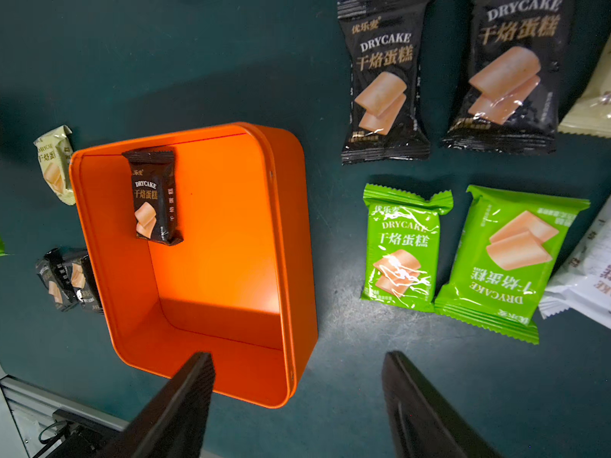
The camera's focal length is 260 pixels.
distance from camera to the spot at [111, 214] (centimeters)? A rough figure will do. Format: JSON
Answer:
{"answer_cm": 23}
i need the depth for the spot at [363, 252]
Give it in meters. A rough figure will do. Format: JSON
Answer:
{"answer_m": 0.20}
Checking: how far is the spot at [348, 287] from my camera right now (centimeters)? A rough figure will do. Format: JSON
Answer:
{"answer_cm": 21}
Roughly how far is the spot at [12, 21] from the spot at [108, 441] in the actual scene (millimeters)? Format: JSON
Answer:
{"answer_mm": 546}
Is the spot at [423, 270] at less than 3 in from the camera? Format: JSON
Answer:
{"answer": false}
